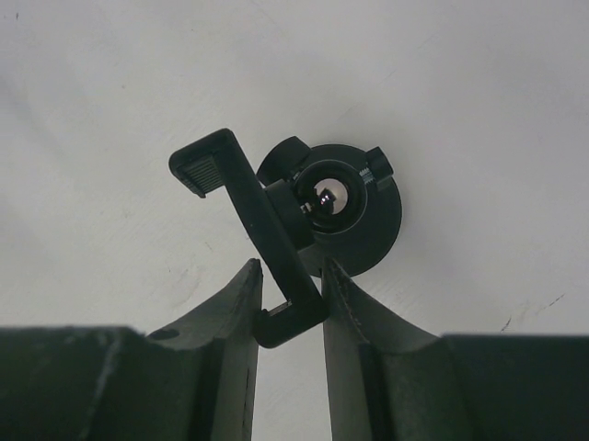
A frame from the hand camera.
the surface at x=442, y=299 depth (from camera):
11.8 inches
the surface at x=137, y=230 distance from viewpoint:
12.9 inches
d(the surface at x=17, y=85, the surface at x=401, y=378):
17.4 inches
the surface at x=51, y=99 depth value:
13.4 inches
more remote of the surface at x=401, y=378 and the surface at x=114, y=141:
the surface at x=114, y=141
